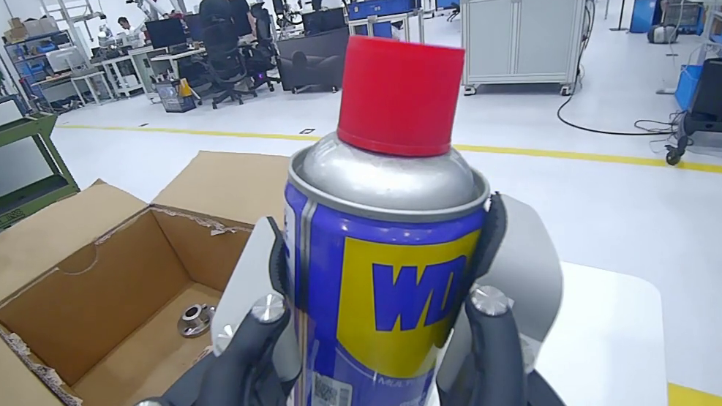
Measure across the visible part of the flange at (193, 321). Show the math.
True size ≈ 4.8 cm
Opposite edges: (188, 337), (200, 304)
Apparent size = sqrt((200 - 188)^2 + (337 - 304)^2) = 35 px
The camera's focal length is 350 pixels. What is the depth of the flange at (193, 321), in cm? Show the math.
Depth = focal length * true size / apparent size = 350 * 4.8 / 35 = 48.0 cm
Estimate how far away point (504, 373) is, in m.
0.069
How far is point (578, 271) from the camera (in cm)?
48.3
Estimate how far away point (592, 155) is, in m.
1.980
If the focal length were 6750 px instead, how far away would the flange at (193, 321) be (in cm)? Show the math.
Depth = focal length * true size / apparent size = 6750 * 4.8 / 35 = 925.7 cm
